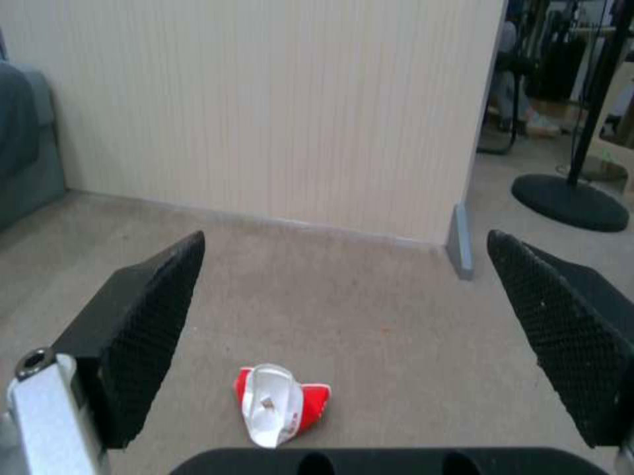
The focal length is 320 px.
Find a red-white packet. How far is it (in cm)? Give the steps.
Pixel: (281, 404)
Opposite edges: (235, 392), (315, 424)
Apparent size = √((315 − 235)² + (424 − 392)²) = 86 px
True size ≈ 13.6 cm
Distance from the camera = focal length × true size ÷ apparent size = 320 × 13.6 ÷ 86 = 50.6 cm
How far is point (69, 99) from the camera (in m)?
0.984
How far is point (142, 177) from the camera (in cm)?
105.0
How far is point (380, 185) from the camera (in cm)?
96.0
